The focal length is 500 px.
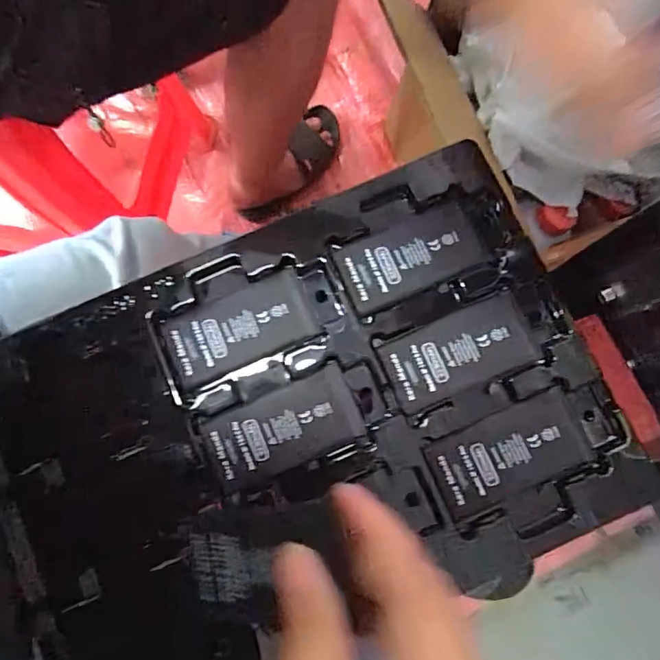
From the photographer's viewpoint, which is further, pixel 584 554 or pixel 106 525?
pixel 584 554

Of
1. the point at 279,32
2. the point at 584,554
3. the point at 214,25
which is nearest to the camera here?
the point at 214,25

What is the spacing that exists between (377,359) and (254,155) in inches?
22.67

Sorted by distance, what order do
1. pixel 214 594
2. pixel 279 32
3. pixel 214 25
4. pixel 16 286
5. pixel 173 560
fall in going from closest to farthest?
pixel 214 594 < pixel 173 560 < pixel 16 286 < pixel 214 25 < pixel 279 32

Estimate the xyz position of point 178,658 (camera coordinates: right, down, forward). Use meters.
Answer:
(-0.079, 0.171, 0.258)

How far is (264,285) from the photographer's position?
0.287m

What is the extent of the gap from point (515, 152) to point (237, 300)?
0.489 metres

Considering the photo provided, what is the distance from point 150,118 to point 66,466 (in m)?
0.910

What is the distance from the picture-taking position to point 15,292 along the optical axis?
1.342 feet

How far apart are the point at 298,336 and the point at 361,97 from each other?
2.561 feet

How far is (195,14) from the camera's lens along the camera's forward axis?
457 mm

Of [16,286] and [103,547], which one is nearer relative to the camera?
[103,547]

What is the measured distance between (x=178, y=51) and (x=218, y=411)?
394 millimetres

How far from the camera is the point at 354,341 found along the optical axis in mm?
281

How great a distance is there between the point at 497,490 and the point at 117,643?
0.216 metres

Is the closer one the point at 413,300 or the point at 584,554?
the point at 413,300

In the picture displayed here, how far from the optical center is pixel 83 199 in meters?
0.673

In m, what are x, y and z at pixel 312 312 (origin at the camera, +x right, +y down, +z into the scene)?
(-0.010, -0.010, 0.286)

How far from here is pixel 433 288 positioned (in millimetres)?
286

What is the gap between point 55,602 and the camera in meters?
0.260

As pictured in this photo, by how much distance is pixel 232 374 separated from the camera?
0.281 m

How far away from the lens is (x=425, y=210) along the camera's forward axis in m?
0.291

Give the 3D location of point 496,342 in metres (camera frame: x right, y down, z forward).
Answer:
(0.094, 0.007, 0.280)
